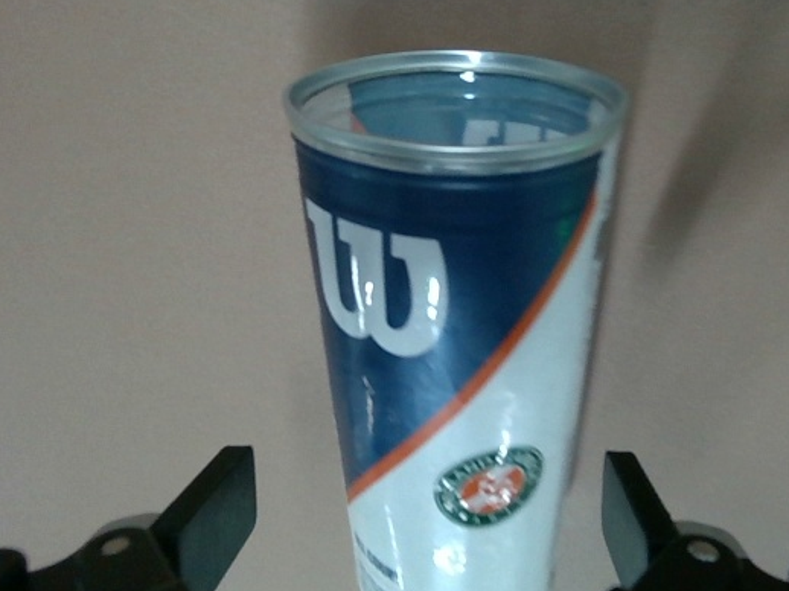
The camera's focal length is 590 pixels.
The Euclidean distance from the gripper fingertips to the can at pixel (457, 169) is 9.9 cm.
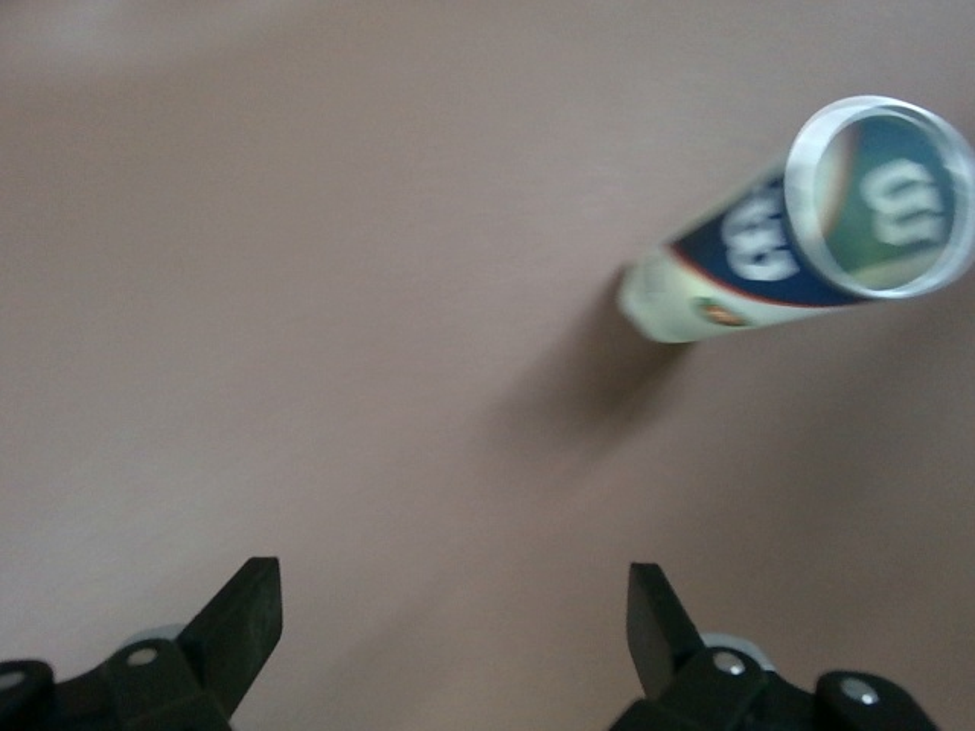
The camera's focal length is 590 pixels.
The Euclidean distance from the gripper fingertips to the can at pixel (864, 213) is 23.9 cm.
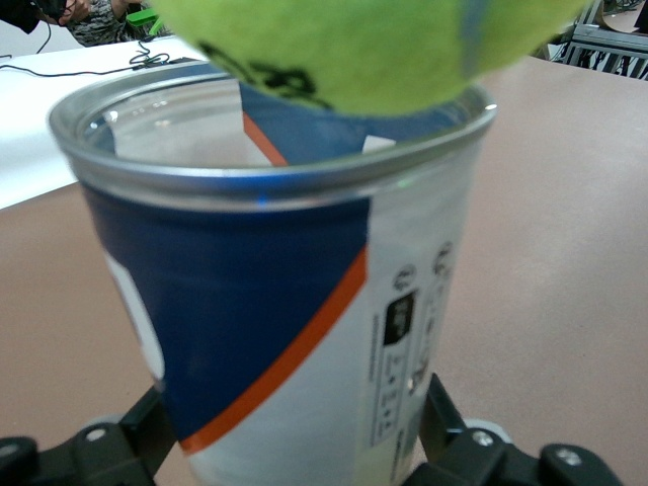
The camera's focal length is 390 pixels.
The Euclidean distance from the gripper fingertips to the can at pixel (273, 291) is 9.2 cm.
